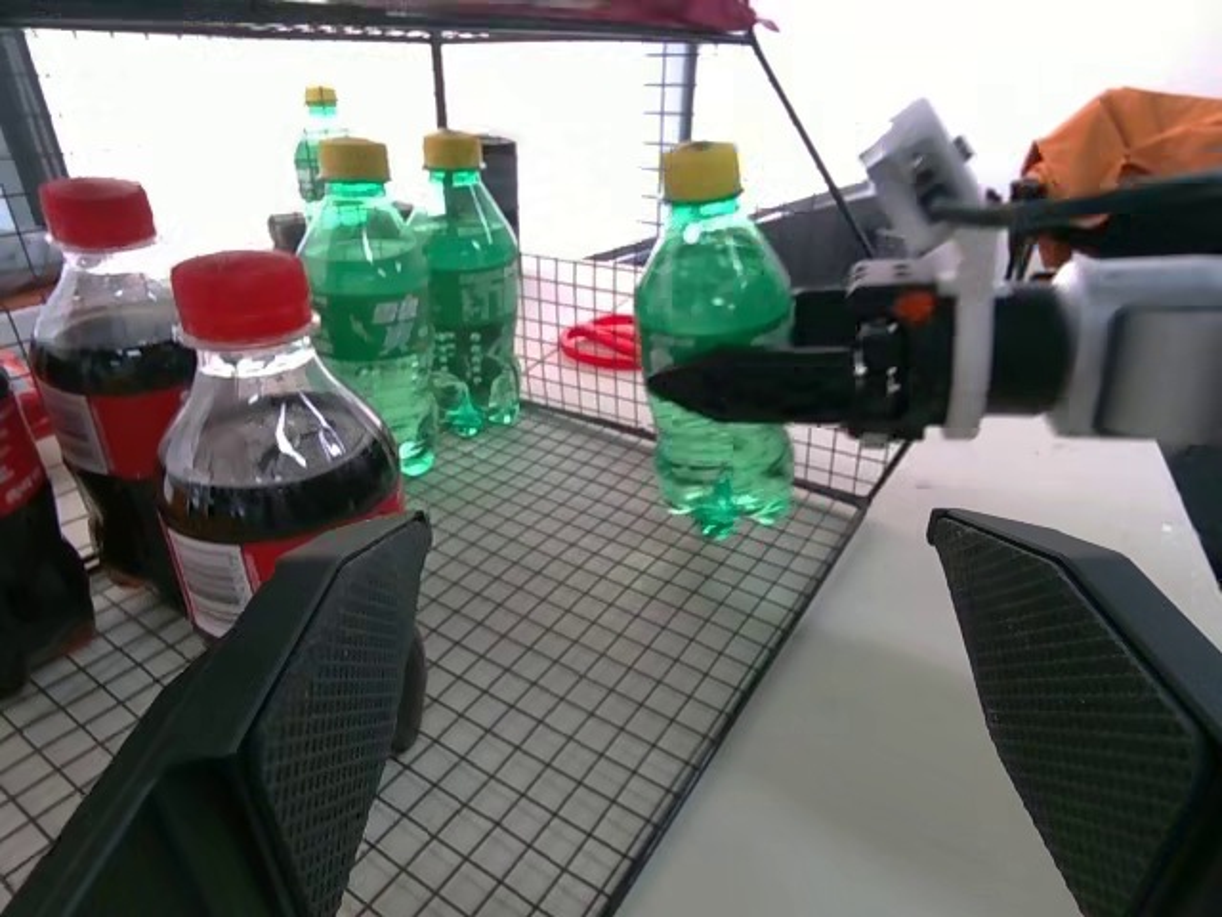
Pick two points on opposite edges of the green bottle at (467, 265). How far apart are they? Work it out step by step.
Physical span ~ 15.7 cm
Endpoints: (447, 130), (491, 422)
Span in pixels = sqrt((491 - 447)**2 + (422 - 130)**2) = 295 px
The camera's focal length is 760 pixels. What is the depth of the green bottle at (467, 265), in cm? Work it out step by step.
Depth = focal length * physical span / span in pixels = 760 * 15.7 / 295 = 40.4 cm
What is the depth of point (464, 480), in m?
0.394
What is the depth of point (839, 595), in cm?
32.5
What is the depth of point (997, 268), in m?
0.238
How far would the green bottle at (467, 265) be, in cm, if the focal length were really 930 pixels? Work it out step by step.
Depth = focal length * physical span / span in pixels = 930 * 15.7 / 295 = 49.5 cm
